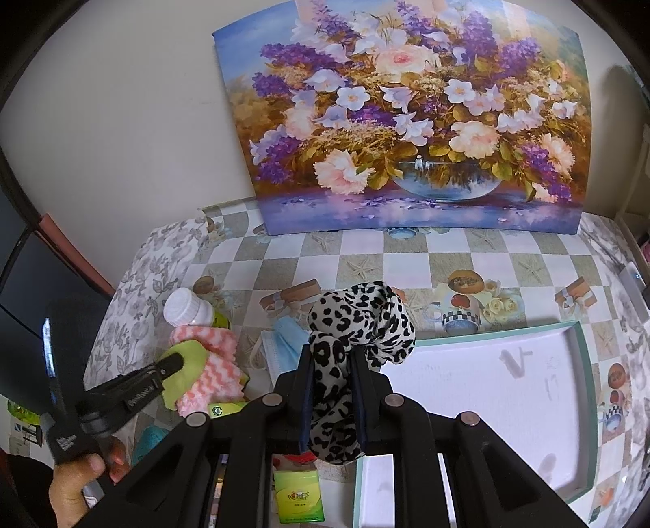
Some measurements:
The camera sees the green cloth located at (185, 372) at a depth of 0.24 m.
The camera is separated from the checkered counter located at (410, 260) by 0.34 m.
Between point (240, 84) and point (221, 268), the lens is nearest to point (240, 84).
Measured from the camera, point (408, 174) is 0.32 m away.
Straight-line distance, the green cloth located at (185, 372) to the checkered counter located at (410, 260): 0.33 m.
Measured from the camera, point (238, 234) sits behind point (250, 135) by 0.16 m.
